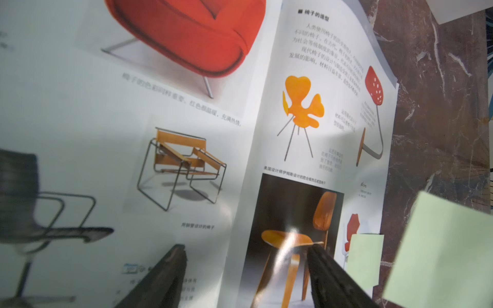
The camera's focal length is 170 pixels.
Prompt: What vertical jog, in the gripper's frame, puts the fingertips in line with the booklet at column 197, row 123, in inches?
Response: Move the gripper 2.2in up.

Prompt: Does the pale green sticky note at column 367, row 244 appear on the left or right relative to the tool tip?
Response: Right!

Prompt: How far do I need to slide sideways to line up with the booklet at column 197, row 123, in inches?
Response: Roughly 1.1in to the left.

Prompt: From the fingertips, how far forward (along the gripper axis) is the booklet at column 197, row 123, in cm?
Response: Looks like 3.6cm.

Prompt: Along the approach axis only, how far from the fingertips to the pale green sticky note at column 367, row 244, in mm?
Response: The pale green sticky note at column 367, row 244 is 58mm ahead.

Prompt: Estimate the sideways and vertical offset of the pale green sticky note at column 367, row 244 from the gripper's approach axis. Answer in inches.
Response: Move 5.0in to the right and 2.9in down.

